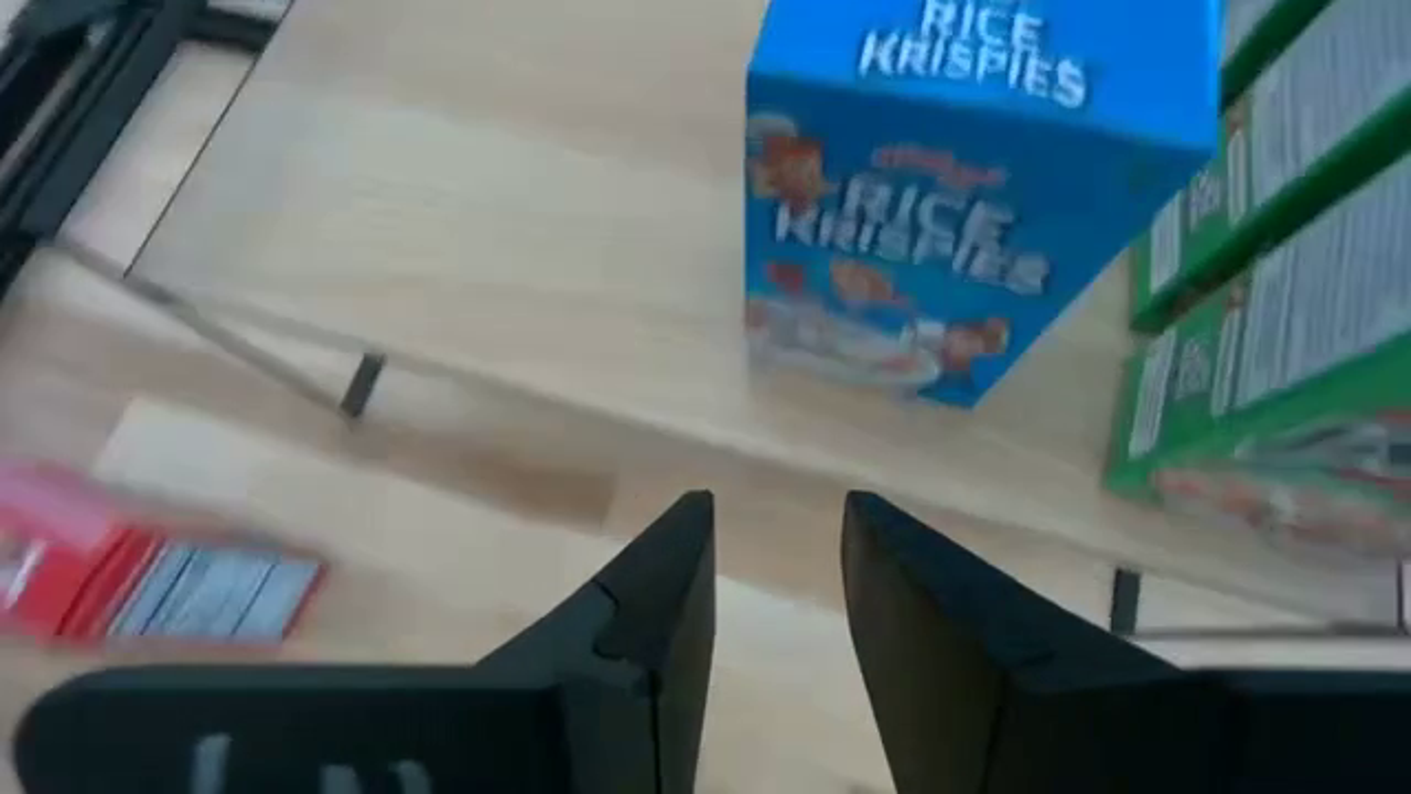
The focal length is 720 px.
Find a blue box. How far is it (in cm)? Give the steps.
Pixel: (982, 199)
Opposite edges: (746, 204), (1162, 204)
Size in the image = 1162 - 746 = 416 px
True size ≈ 7.4 cm
Distance from the camera = focal length * true size / size in the image = 720 * 7.4 / 416 = 12.8 cm
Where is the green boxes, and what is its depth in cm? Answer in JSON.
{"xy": [1279, 263], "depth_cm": 15.2}
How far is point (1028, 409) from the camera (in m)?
0.216
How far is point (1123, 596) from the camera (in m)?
0.337
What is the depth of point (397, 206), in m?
0.245
